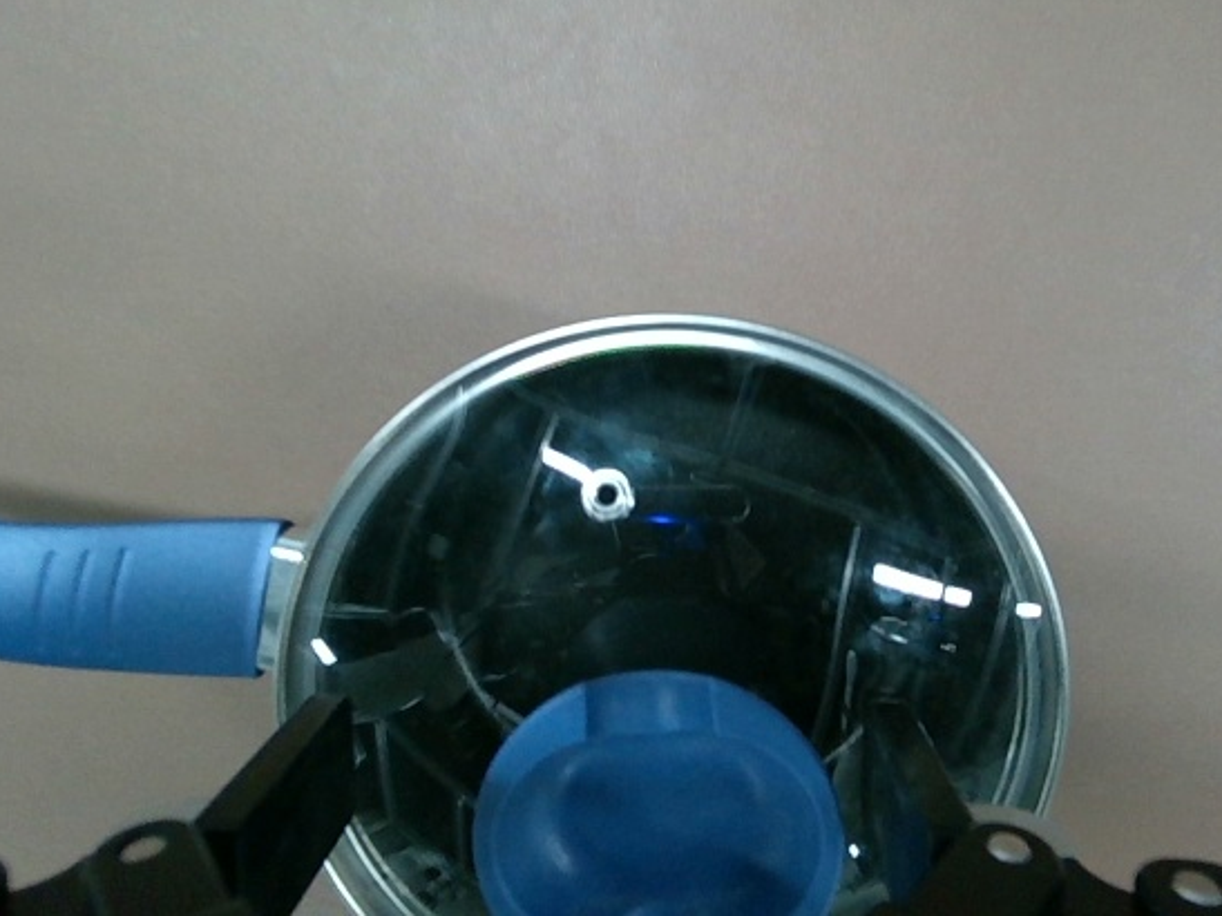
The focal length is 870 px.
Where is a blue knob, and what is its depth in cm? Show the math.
Pixel: (660, 794)
Edges: (481, 793), (834, 793)
Size in pixels = 834 - 481 = 353 px
True size ≈ 5.7 cm
Distance from the camera = focal length × true size / size in pixels = 870 × 5.7 / 353 = 14.0 cm
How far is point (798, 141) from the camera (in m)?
0.26
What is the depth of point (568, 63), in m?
0.26
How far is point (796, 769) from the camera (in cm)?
13.7
